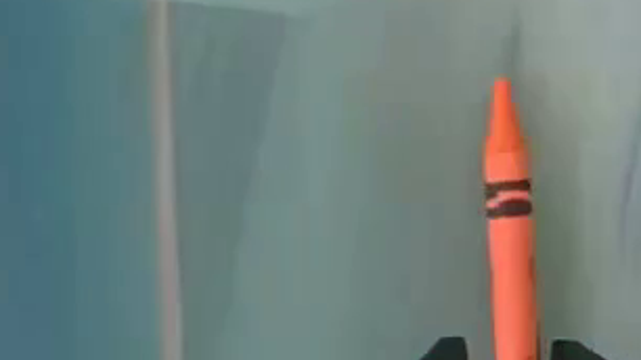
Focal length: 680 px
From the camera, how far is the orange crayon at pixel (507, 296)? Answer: Around 12.0 cm.
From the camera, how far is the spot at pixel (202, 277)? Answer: Around 14.2 cm.
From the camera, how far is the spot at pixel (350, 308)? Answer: Around 13.5 cm.
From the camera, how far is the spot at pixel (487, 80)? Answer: Around 12.4 cm.
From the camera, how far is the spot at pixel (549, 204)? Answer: Around 12.4 cm.
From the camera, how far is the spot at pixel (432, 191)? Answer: Around 12.9 cm.
